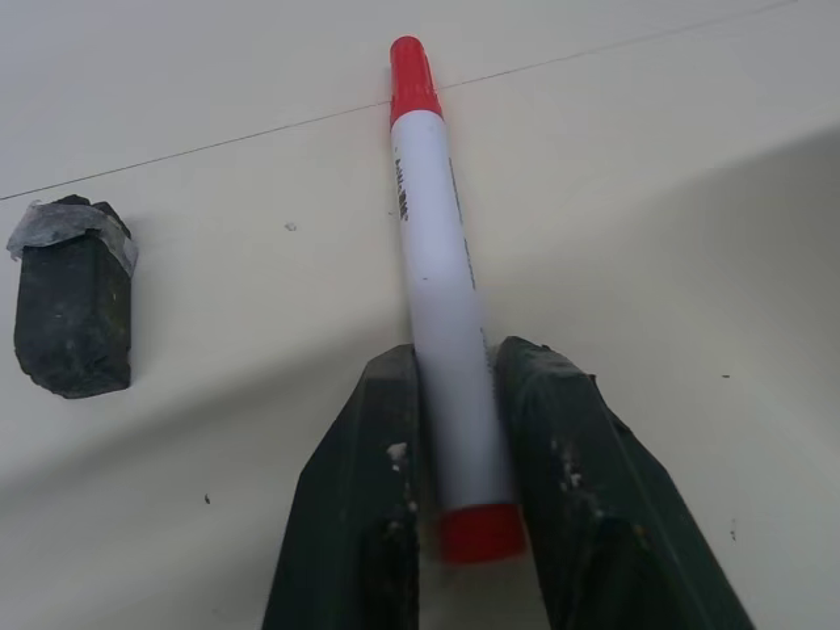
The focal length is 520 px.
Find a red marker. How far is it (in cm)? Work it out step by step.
Location: (440, 290)
Endpoints: (409, 303), (477, 294)
Apparent span = √((477 - 409)² + (303 - 294)²) = 69 px
Actual span ≈ 1.4 cm
Distance from the camera = focal length × actual span / apparent span = 520 × 1.4 / 69 = 10.6 cm
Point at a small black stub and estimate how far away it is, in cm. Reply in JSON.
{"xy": [72, 316], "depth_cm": 9.2}
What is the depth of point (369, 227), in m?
0.119
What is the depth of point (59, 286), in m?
0.094
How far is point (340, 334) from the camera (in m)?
0.105
